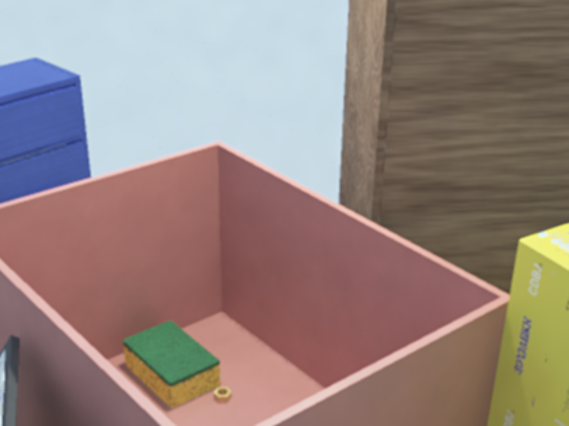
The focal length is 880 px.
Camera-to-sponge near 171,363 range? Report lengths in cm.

About 90.8 centimeters

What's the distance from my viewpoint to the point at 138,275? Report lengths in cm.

About 95.3 centimeters

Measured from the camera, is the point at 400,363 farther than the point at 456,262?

No

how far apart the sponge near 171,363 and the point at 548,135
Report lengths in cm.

About 43.5 centimeters

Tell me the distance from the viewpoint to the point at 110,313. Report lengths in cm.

About 94.7 centimeters

